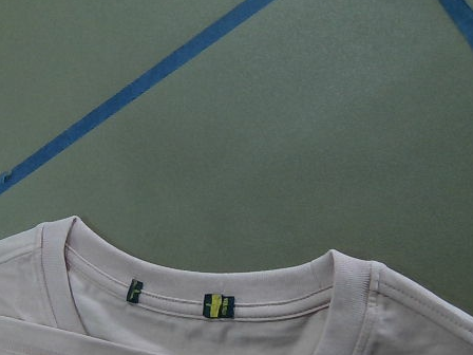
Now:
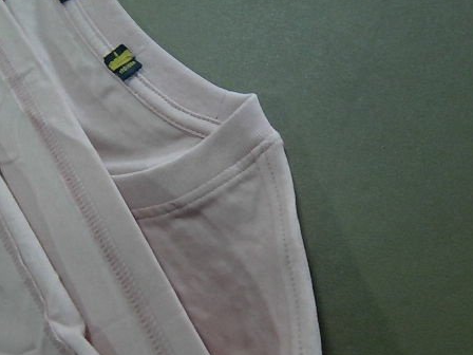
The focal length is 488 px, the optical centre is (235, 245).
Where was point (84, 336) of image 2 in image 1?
out of view
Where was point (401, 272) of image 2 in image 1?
out of view
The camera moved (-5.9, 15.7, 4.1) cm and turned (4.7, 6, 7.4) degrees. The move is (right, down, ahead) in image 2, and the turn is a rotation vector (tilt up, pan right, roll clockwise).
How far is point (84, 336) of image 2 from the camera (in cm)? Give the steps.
Match in image 1: out of view, so can't triangulate
Depth by eye ~ 20.7 cm
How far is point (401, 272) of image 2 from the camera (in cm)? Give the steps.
Match in image 1: out of view, so can't triangulate
Depth by eye ~ 18.3 cm
